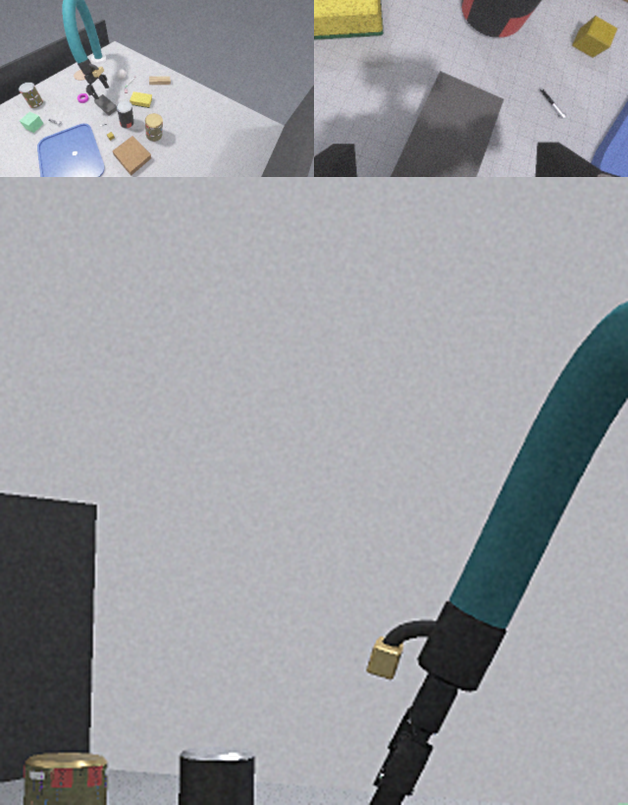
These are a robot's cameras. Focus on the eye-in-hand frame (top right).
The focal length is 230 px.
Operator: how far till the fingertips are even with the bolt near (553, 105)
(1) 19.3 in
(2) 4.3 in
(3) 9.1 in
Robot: 2
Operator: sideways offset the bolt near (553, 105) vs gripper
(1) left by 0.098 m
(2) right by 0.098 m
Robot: 2
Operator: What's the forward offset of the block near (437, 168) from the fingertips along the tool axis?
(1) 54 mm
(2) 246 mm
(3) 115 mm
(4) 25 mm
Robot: 1
